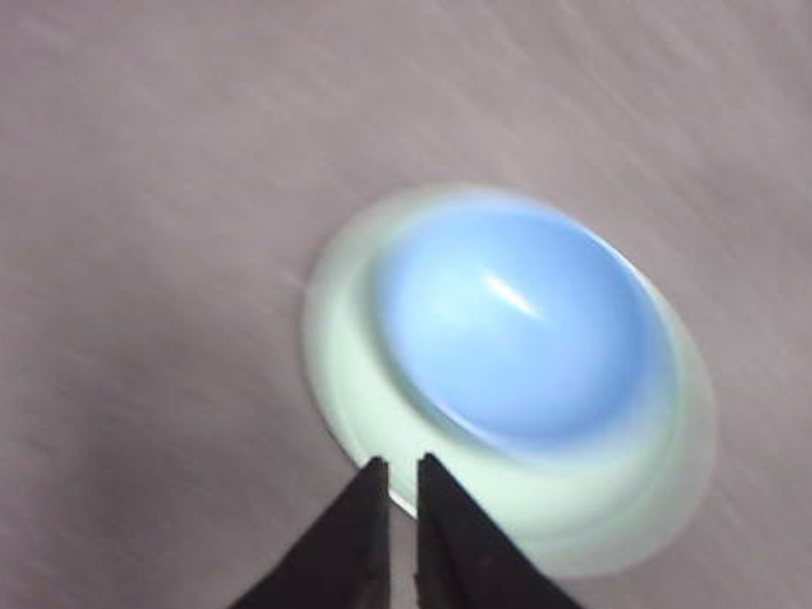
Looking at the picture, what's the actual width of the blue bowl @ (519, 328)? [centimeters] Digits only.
16.1
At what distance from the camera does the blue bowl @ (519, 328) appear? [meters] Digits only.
0.432
